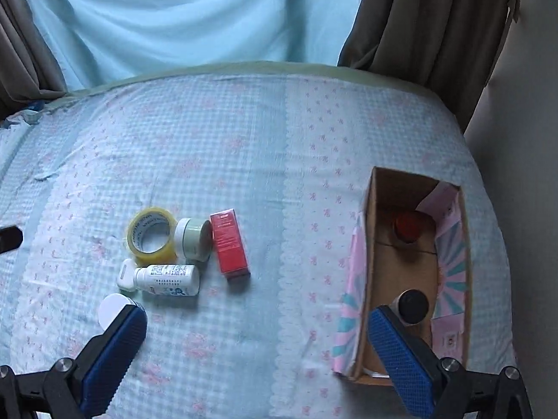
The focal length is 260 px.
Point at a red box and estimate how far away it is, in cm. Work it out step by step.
Location: (230, 246)
Edges: (214, 248), (242, 241)
Span in the image = √((242 - 214)² + (248 - 241)²) = 29 px
Physical span ≈ 4.4 cm
Distance from the camera = focal length · physical span / span in the image = 260 · 4.4 / 29 = 39.4 cm
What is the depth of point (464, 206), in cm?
32.0
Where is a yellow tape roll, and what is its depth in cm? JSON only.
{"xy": [152, 235], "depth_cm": 46.3}
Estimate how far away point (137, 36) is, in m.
0.740
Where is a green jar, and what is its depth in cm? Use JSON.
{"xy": [193, 238], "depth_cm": 39.0}
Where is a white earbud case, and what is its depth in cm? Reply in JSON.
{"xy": [127, 275], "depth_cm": 41.4}
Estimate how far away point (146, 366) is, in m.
0.363
